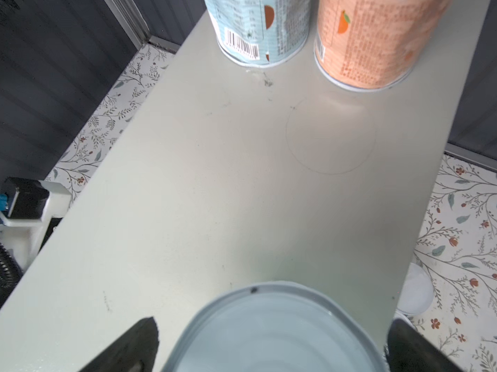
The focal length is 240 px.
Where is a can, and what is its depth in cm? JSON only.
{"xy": [262, 23], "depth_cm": 14.9}
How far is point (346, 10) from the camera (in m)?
0.127
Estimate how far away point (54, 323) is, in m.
0.140
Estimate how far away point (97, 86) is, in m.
0.666
